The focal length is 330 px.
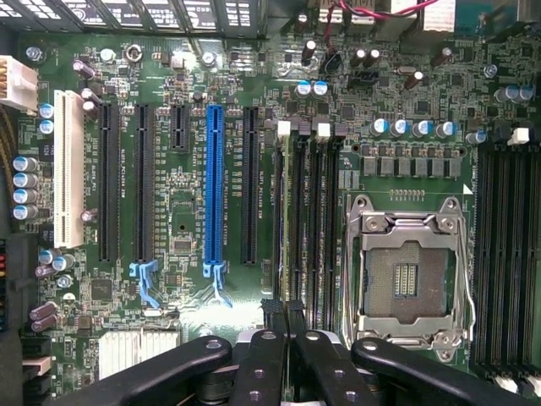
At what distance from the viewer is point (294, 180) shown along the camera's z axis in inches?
7.82

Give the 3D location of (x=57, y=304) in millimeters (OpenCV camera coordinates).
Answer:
(-127, 58, 196)

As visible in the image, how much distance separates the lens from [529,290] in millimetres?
206

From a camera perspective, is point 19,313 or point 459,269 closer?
point 19,313

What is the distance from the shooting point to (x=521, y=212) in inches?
8.04

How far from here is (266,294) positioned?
202 millimetres

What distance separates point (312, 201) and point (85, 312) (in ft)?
0.495

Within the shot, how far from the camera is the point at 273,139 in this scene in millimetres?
199

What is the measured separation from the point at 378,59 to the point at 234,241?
0.459 ft

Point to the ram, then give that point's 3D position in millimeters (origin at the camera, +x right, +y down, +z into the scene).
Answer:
[286,211], at (10, 3, 196)

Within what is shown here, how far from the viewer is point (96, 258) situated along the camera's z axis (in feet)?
0.646

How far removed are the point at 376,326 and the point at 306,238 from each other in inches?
2.68

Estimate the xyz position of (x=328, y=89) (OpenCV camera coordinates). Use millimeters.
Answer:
(35, -71, 200)

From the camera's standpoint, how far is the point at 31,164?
189 millimetres

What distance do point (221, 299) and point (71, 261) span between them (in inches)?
3.60

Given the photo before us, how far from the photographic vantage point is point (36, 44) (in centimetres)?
19.1
